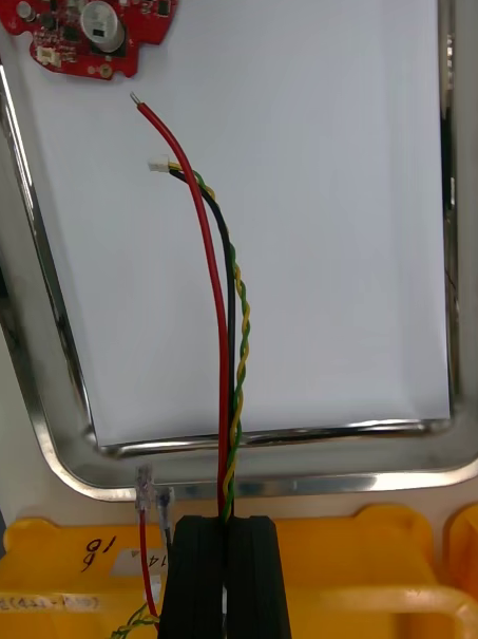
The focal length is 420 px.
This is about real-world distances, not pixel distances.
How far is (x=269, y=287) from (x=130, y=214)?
0.085 m

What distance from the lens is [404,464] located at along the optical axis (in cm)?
22.1

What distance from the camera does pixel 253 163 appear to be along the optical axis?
21.1 cm

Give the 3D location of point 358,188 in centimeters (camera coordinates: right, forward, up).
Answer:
(5.9, 21.0, 6.5)

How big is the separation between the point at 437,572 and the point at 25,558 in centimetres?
26.3

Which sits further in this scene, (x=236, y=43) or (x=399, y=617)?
(x=399, y=617)

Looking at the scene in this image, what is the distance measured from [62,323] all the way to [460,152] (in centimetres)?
22.6

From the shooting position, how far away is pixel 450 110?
0.197 m

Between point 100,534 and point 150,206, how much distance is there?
0.723ft

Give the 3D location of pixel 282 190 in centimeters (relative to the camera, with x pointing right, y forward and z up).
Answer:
(2.2, 21.3, 6.5)

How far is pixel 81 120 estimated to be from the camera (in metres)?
0.212

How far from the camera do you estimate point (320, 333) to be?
23.1 centimetres

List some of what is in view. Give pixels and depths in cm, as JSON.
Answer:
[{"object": "yellow bin", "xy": [405, 559], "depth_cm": 21.8}, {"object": "metal tray", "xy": [299, 476], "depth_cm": 22.6}, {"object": "round red circuit board", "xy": [87, 24], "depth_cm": 18.1}]

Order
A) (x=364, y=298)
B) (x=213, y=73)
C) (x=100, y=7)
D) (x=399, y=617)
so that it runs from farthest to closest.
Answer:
(x=399, y=617) → (x=364, y=298) → (x=213, y=73) → (x=100, y=7)

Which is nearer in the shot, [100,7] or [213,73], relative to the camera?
[100,7]

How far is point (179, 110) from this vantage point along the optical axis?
207 millimetres

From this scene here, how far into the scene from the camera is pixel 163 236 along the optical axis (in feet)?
0.737

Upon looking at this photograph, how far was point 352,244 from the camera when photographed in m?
0.218
